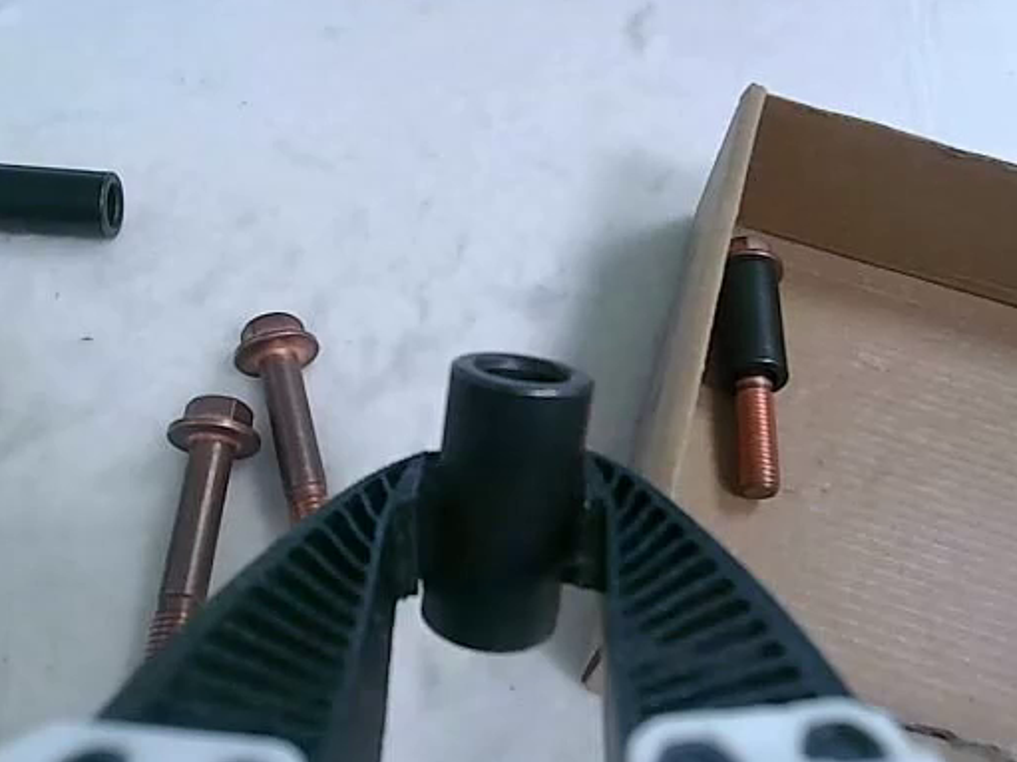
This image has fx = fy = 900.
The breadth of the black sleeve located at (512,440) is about 0.9 in.
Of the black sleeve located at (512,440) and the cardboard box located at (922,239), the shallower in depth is the black sleeve.
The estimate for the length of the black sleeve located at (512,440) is 1.7 in.
